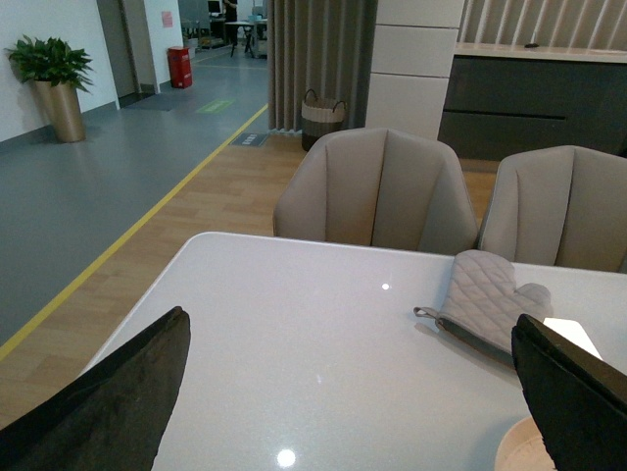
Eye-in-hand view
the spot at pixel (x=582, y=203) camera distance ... 803mm
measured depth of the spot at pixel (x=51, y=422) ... 62mm
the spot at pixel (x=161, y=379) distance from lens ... 83mm
